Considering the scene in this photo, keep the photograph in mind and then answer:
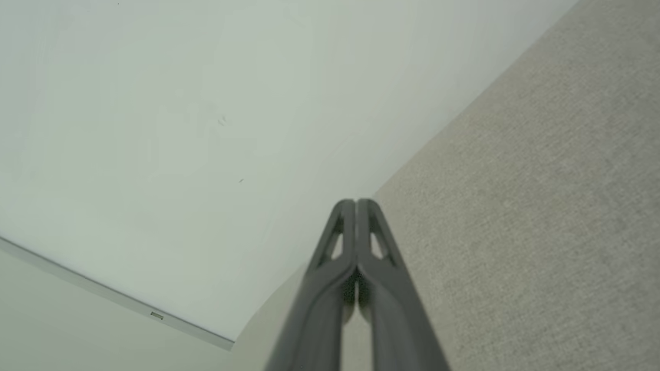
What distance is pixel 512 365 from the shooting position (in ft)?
0.665

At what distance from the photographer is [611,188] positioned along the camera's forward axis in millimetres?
205

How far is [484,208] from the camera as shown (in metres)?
0.293

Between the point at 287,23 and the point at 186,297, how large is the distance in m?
0.818

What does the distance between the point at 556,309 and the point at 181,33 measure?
0.658m

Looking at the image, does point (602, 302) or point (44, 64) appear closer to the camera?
point (602, 302)

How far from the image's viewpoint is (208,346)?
3.794 ft

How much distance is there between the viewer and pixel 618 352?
0.531 ft

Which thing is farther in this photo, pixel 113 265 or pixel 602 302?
pixel 113 265

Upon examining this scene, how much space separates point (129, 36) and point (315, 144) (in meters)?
0.364

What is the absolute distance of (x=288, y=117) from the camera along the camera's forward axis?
69.0cm

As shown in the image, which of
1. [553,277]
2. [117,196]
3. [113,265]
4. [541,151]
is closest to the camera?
[553,277]

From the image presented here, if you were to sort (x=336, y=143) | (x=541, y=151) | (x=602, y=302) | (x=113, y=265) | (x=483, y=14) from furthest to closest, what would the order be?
(x=113, y=265)
(x=336, y=143)
(x=483, y=14)
(x=541, y=151)
(x=602, y=302)

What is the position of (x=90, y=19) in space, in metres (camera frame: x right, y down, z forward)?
(-0.406, -0.282, 0.653)

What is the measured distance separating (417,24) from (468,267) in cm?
42.3

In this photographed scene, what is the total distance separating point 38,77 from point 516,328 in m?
0.894

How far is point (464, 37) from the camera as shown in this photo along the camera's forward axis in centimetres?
56.0

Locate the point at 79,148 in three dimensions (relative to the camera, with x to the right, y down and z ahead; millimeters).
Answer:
(-527, -79, 815)

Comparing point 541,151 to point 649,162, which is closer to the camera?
point 649,162

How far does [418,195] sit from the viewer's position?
15.81 inches

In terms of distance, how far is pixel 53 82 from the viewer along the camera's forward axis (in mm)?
735

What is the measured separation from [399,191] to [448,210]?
0.129m

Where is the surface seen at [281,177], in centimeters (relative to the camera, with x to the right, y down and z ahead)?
(-9.8, -1.7, 77.0)
